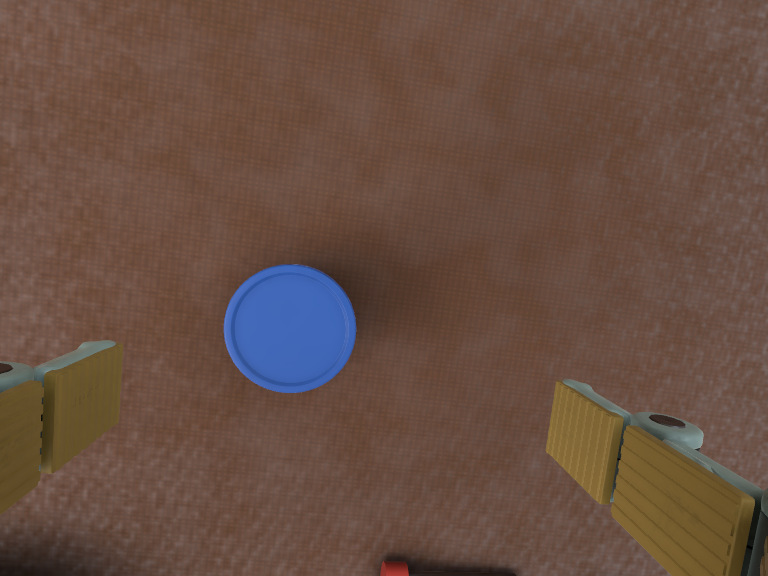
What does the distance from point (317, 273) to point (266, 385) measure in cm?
8.4

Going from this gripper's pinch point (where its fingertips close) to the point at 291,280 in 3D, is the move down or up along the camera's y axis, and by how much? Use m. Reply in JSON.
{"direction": "up", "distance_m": 0.051}

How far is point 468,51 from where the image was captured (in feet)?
1.247

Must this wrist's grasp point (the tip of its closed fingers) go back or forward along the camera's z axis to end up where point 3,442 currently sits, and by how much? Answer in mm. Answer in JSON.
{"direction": "back", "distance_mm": 73}

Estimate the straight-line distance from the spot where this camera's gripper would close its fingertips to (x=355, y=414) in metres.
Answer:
0.225

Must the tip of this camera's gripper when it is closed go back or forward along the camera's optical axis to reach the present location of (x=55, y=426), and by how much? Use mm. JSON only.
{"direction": "back", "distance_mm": 51}

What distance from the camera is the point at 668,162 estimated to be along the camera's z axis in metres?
0.405

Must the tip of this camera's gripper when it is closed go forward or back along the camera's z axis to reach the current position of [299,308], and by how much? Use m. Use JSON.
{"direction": "forward", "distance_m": 0.122}

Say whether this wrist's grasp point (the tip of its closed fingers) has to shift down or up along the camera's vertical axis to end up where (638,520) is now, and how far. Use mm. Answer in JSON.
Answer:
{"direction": "down", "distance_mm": 25}

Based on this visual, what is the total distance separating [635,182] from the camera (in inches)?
15.94

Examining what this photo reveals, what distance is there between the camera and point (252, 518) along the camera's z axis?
41.3 cm

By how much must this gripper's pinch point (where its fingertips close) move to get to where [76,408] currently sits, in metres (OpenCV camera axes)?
(-0.085, -0.006, -0.040)

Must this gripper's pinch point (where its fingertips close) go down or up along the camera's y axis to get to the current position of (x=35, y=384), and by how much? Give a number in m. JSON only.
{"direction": "up", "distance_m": 0.019}

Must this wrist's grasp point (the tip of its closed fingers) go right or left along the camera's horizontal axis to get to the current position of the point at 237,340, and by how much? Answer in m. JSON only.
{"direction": "left", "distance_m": 0.083}

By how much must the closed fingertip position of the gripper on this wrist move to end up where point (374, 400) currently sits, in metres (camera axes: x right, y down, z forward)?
(0.007, 0.052, 0.215)

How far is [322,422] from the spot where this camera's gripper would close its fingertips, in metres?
0.228

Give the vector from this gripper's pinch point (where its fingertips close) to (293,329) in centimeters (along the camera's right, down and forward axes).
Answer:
(-4.6, -1.8, 12.3)

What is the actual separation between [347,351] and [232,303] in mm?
83

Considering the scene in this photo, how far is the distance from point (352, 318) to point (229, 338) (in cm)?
8.3

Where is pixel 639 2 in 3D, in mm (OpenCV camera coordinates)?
(211, -236, 387)
